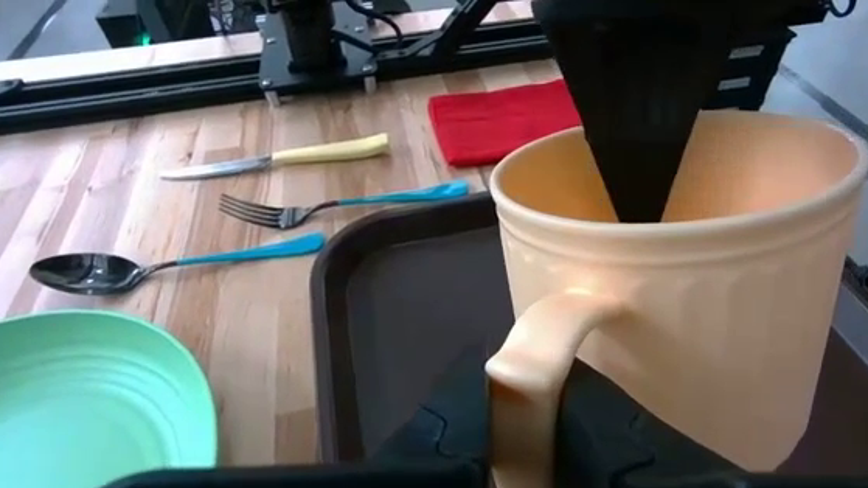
### To get my fingers lined up with the cream mug at pixel column 682, row 296, which way and how far do I move sideways?
0.029 metres to the right.

